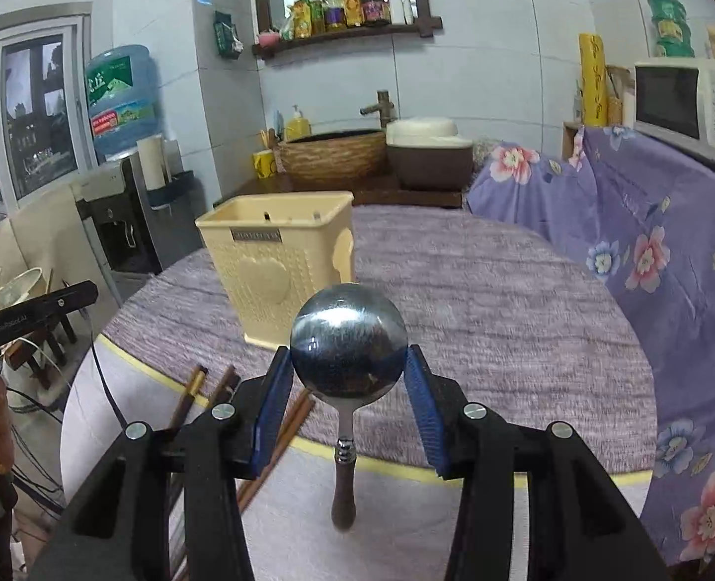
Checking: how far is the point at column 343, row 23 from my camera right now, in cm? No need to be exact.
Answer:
80 centimetres.
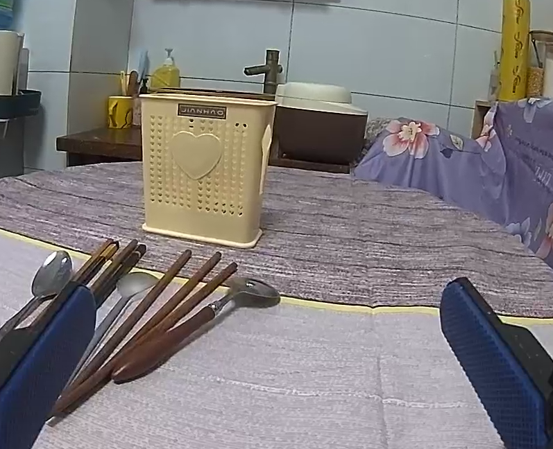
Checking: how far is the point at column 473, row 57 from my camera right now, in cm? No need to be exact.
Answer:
132 centimetres.
